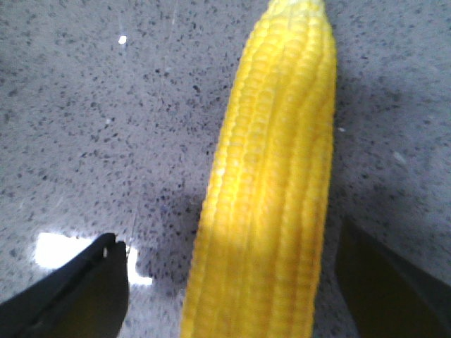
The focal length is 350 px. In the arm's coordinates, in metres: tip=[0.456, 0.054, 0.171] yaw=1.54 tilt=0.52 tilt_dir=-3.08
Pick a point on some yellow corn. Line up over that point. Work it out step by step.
Yellow corn: pixel (256, 264)
Where the gripper would land: (232, 254)
Offset right in the image ≈ 0.008 m
Offset up in the image ≈ -0.003 m
Image right, in the arm's axes = (cos(yaw), sin(yaw)) = (cos(1.54), sin(1.54)) = (0.031, 1.000)
Image up, in the arm's axes = (-sin(yaw), cos(yaw)) = (-1.000, 0.031)
Move = offset right × image right + offset up × image up = 0.008 × (0.031, 1.000) + (-0.003) × (-1.000, 0.031) = (0.003, 0.008) m
Target = tip + move = (0.456, 0.054) + (0.003, 0.008) = (0.459, 0.062) m
Length of the move = √(0.003² + 0.008²) = 0.009 m
Already lined up (within 0.02 m)? 0.009 < 0.02, so yes
